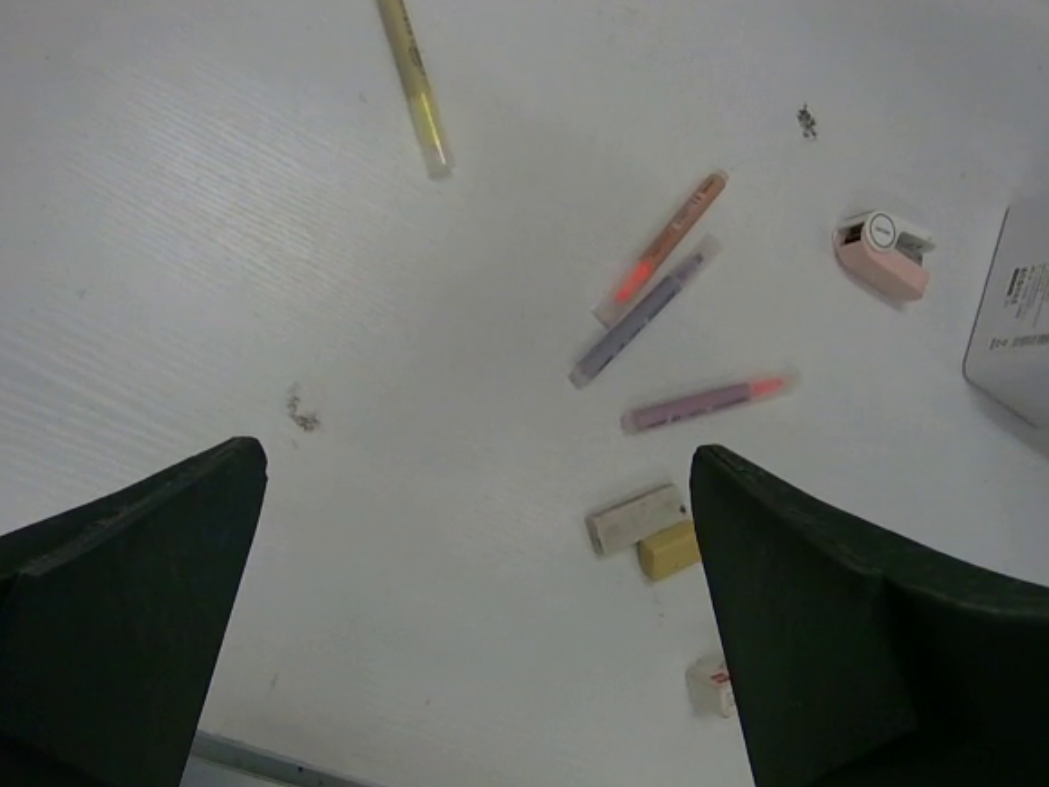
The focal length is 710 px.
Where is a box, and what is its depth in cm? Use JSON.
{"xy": [1022, 359], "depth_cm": 43.7}
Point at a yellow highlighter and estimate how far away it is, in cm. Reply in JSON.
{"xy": [420, 96], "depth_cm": 35.0}
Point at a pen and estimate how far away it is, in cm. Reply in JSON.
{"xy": [661, 295], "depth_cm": 38.9}
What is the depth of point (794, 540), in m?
0.097
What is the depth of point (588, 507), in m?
0.369
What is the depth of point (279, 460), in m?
0.318
